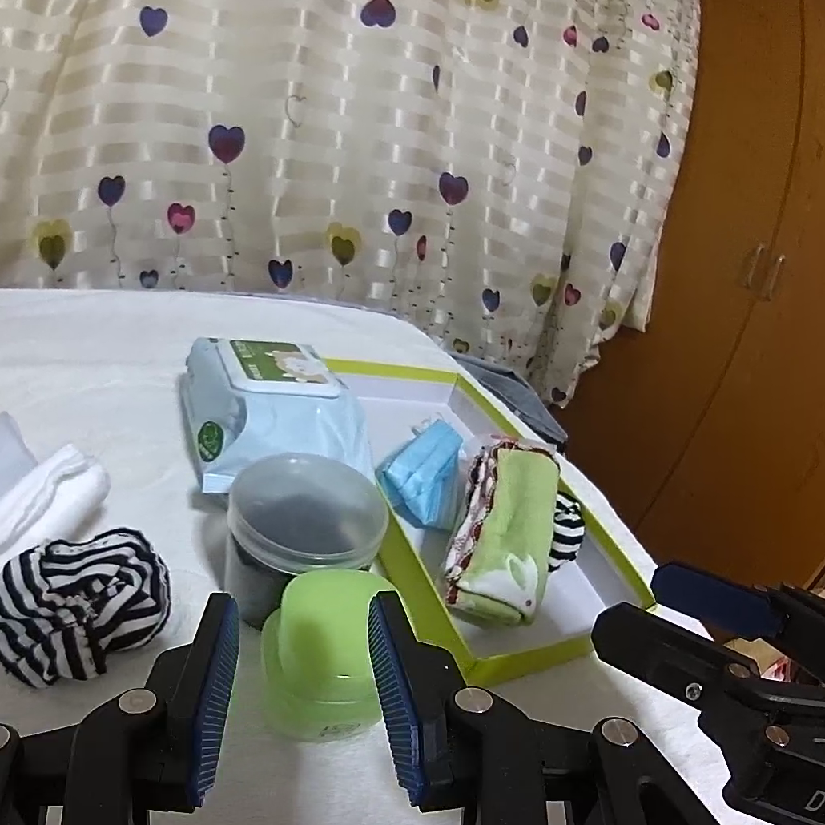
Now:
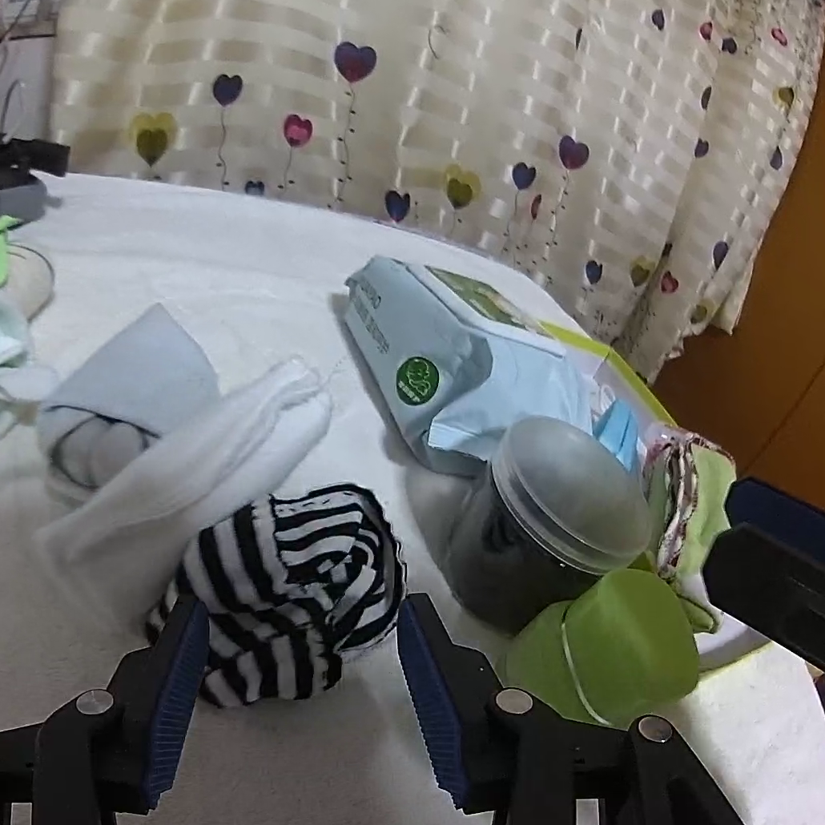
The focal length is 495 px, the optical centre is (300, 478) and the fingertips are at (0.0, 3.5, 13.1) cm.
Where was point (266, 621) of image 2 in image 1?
[48, 622]
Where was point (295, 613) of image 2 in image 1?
[67, 616]
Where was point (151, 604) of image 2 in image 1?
out of view
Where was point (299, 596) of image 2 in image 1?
[64, 604]
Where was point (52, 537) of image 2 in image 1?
out of view
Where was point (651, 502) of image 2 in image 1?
[454, 511]
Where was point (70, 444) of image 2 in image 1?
out of view
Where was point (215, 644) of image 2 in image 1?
[22, 639]
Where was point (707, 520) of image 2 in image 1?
[512, 518]
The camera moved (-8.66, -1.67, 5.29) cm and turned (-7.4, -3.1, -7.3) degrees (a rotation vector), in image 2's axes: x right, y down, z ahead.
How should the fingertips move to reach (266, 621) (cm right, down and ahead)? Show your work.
Match in image 1: (48, 622)
Lens distortion: too large to triangulate
Depth by eye ≈ 13.0 cm
Right of the camera = (x - centre x) * depth / focal length = (266 - 300) * 13.0 / 495 = -0.9 cm
Down from the camera = (y - centre y) * depth / focal length = (621 - 478) * 13.0 / 495 = 3.8 cm
From the fingertips = (right, down, depth) - fingertips = (-0.9, 3.8, 13.0) - (0.0, 3.5, 13.1) = (-0.9, 0.3, -0.1) cm
Is that point where the fingertips would close? yes
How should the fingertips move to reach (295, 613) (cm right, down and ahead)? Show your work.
Match in image 1: (67, 616)
Lens distortion: too large to triangulate
Depth by eye ≈ 13.1 cm
Right of the camera = (x - centre x) * depth / focal length = (295 - 300) * 13.1 / 495 = -0.1 cm
Down from the camera = (y - centre y) * depth / focal length = (613 - 478) * 13.1 / 495 = 3.6 cm
From the fingertips = (right, down, depth) - fingertips = (-0.1, 3.6, 13.1) - (0.0, 3.5, 13.1) = (-0.1, 0.1, 0.0) cm
Is that point where the fingertips would close? yes
